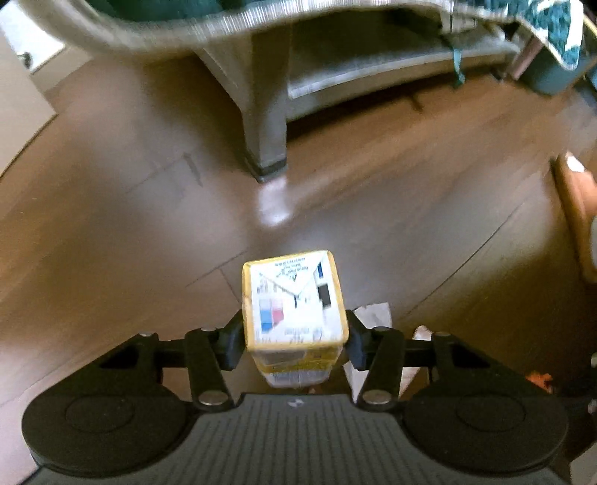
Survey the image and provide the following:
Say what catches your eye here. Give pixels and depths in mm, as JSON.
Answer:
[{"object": "grey table leg", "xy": [265, 123], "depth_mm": 217}, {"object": "yellow drink carton", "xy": [294, 298], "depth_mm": 114}]

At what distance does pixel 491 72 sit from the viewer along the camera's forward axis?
39.6 cm

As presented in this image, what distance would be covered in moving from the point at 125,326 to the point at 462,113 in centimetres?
54.9

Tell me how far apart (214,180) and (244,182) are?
35 mm

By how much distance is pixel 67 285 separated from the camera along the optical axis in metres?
0.250

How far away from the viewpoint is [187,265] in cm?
26.6

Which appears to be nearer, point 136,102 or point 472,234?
point 472,234

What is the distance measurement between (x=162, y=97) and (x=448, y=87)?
462 millimetres

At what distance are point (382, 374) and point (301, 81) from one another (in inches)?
8.74

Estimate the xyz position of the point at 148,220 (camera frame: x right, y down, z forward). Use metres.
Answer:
(-0.161, -0.031, 0.278)

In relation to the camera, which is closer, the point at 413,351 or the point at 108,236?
the point at 413,351

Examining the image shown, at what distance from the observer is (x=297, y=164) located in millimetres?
305

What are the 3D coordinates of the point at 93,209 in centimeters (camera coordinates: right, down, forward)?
(-24.8, -4.9, 27.8)

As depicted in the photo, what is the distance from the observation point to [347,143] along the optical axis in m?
0.317

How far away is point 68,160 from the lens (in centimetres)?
29.7

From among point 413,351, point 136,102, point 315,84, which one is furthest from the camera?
point 136,102

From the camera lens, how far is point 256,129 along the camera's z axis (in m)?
0.221

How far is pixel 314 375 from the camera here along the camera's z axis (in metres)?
0.138
